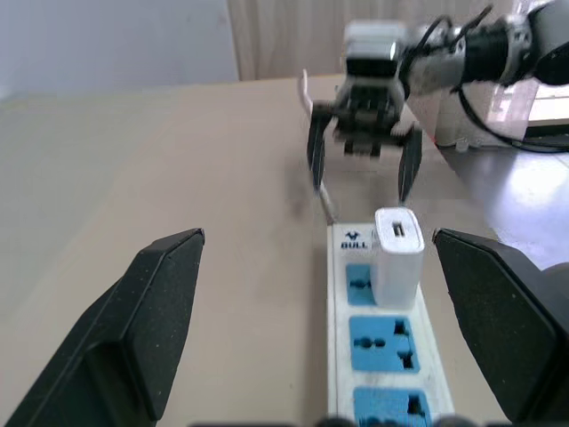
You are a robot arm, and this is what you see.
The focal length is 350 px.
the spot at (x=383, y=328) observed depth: 20.4cm
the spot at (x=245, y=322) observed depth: 25.2cm
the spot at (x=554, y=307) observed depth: 6.2cm
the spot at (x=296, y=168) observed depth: 41.6cm
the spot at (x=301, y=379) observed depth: 21.6cm
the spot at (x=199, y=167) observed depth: 44.2cm
